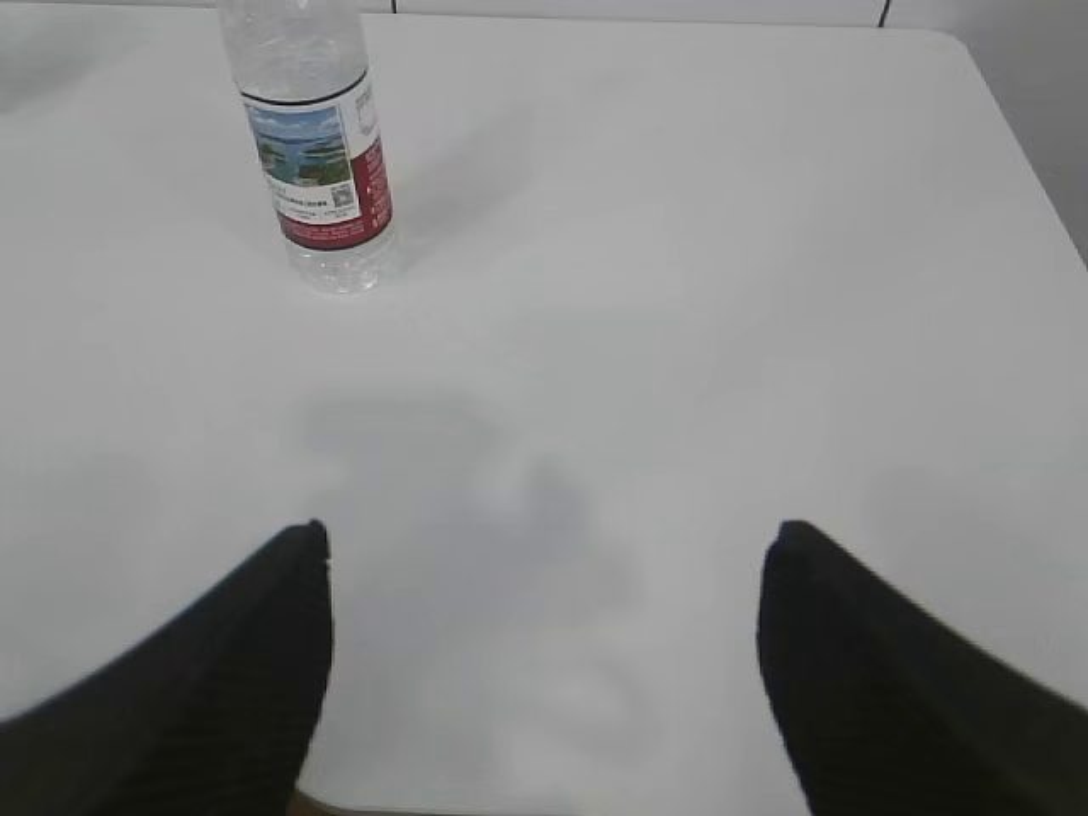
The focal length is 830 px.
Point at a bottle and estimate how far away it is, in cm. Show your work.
Position in the image: (296, 51)
Edge pixels: (257, 152), (376, 126)
Span in pixels = √((376 − 257)² + (152 − 126)²) = 122 px
True span ≈ 6.0 cm
Depth = focal length × true span / span in pixels = 830 × 6.0 / 122 = 40.8 cm
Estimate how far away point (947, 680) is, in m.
0.077
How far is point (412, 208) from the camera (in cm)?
53.4
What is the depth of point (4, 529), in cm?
38.0
